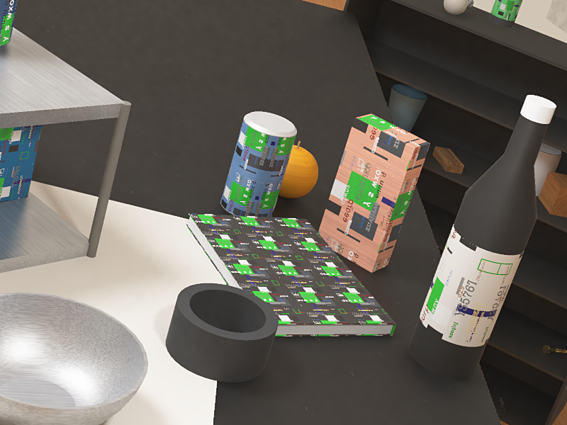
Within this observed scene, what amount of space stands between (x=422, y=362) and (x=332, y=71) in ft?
3.074

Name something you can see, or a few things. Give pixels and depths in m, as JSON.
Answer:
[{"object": "bottle", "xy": [483, 253], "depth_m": 1.184}, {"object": "book", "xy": [290, 275], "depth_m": 1.317}]

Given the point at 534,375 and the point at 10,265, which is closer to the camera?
the point at 10,265

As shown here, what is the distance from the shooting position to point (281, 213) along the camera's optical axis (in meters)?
1.497

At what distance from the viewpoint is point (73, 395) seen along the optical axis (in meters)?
1.028

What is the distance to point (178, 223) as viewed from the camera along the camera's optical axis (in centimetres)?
139.2

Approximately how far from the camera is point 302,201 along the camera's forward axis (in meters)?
1.548

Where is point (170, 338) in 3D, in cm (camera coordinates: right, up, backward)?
(-10.8, -12.1, -113.5)

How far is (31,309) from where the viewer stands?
1053mm

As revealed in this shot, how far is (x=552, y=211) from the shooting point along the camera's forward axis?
8.066ft

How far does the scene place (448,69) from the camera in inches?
104.37

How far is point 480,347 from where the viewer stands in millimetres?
1240

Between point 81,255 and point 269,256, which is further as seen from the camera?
point 269,256

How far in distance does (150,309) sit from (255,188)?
27.8 centimetres

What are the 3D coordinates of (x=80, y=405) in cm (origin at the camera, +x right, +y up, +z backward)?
(-17.4, -16.5, -101.8)

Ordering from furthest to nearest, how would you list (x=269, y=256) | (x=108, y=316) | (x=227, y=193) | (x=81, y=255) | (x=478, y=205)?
(x=227, y=193) → (x=269, y=256) → (x=81, y=255) → (x=478, y=205) → (x=108, y=316)

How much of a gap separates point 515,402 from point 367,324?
149.3cm

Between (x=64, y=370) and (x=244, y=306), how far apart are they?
0.680ft
